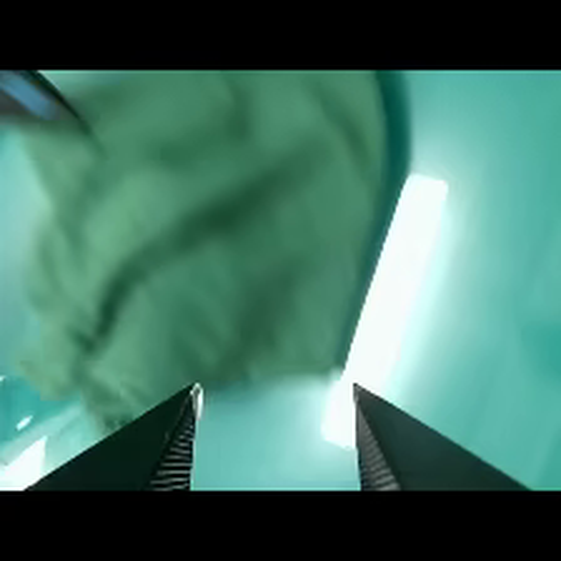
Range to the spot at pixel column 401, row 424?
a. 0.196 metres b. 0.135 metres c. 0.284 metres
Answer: b
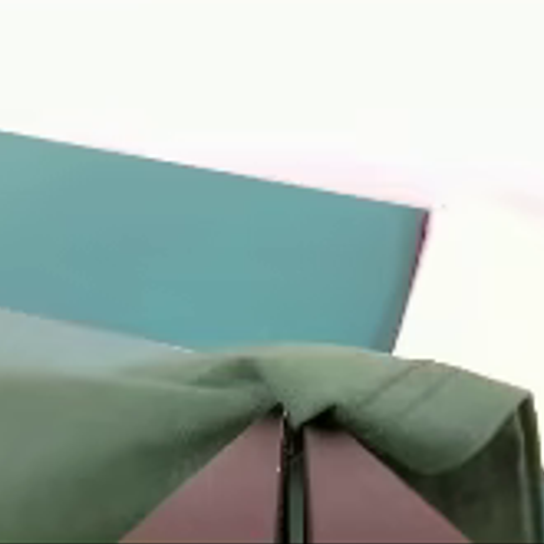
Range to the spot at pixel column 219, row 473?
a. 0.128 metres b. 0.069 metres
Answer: a
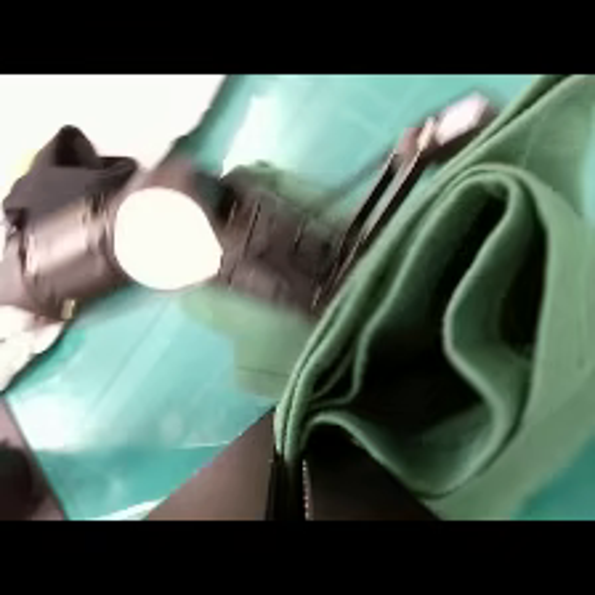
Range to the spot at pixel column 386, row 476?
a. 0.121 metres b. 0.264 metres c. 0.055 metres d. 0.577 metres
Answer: a
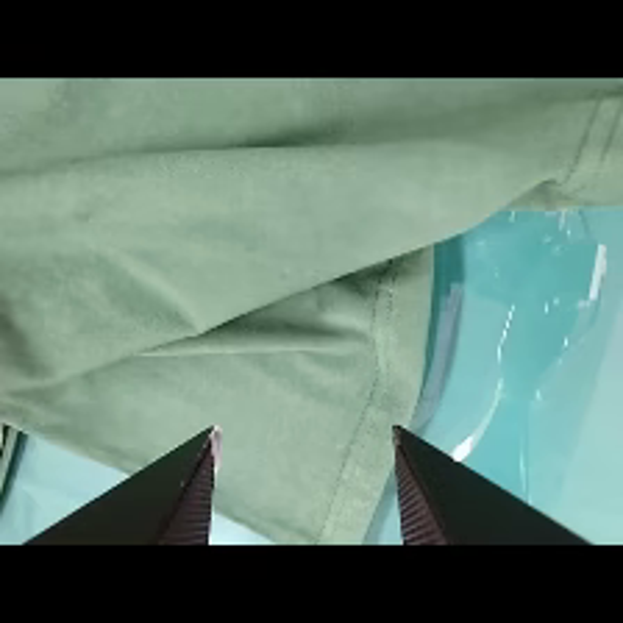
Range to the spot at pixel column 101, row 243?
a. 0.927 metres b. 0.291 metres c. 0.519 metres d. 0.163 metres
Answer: b
